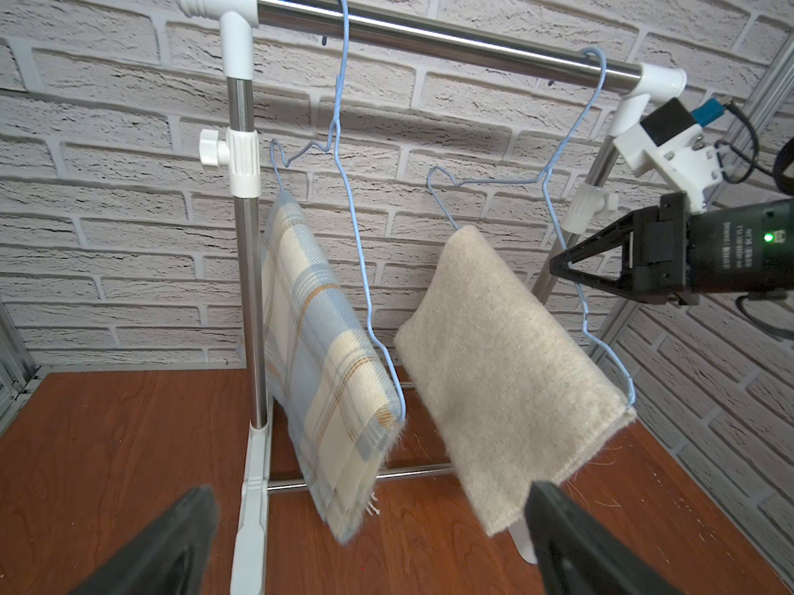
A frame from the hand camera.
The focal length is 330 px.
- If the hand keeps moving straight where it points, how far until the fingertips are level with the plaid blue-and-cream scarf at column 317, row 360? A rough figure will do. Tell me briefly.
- Around 0.22 metres forward.
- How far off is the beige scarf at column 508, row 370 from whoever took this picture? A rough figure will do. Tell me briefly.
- 0.35 metres.
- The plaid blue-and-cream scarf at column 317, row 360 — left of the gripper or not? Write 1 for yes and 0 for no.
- 1
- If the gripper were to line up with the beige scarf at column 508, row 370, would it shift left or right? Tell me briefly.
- Right, as far as I can tell.
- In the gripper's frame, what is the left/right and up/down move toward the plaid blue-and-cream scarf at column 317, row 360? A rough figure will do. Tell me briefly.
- Shift 0.06 metres left and 0.11 metres down.
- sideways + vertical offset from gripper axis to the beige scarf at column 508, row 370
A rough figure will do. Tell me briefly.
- Shift 0.14 metres right and 0.13 metres down.
